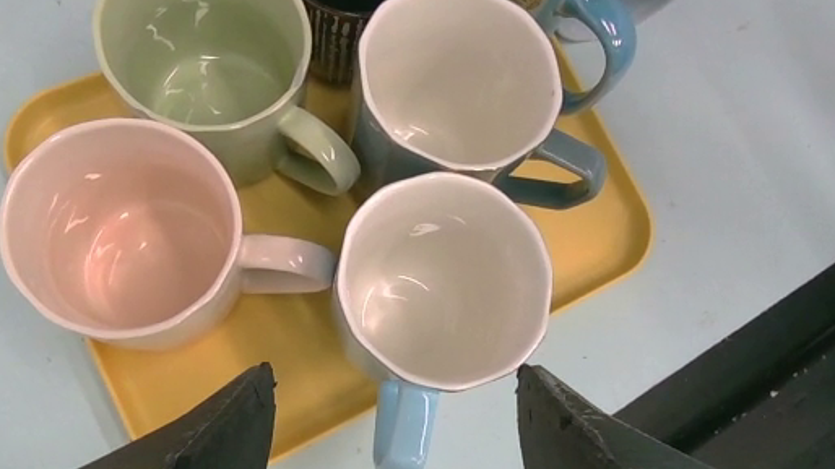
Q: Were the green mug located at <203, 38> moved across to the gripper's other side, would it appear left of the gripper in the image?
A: No.
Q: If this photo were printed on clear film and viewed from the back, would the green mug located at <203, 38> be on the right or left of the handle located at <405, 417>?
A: Right.
